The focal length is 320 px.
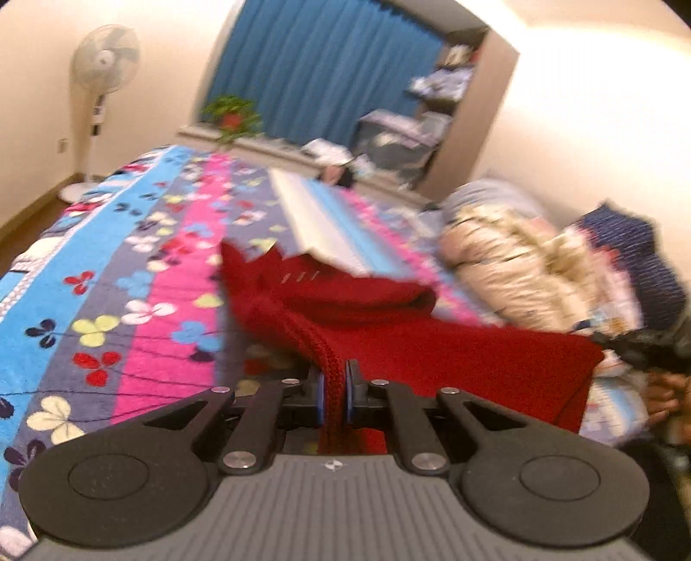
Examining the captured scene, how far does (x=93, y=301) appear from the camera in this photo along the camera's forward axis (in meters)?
0.369

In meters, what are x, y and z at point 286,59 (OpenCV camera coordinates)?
(-0.419, -1.919, 2.167)

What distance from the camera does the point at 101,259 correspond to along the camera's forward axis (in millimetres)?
454

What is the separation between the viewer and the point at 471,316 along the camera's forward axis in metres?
0.906

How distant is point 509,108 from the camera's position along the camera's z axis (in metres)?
2.102

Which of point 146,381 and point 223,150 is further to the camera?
point 223,150

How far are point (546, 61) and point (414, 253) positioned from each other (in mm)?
2249

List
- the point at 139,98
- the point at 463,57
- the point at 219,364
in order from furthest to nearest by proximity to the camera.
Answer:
the point at 463,57
the point at 139,98
the point at 219,364

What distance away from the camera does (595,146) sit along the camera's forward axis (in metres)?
1.420

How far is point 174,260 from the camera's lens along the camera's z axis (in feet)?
1.831

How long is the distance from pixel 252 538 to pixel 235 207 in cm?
97.9

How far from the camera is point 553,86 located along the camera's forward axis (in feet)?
5.489

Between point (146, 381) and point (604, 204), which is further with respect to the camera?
point (604, 204)

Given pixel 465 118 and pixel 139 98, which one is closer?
pixel 139 98

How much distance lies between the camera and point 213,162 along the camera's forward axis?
4.340ft

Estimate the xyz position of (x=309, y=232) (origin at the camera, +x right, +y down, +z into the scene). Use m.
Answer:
(-0.080, -0.172, 0.969)

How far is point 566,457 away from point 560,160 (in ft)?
7.908

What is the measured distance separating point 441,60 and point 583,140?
1.677 meters

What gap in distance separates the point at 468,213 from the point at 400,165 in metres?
1.467

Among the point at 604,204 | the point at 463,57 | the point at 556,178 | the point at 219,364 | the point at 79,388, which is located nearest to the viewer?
the point at 79,388

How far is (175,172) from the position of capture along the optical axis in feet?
3.331

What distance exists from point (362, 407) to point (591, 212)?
1637mm

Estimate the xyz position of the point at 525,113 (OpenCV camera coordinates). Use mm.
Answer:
(1516, -1404, 1958)
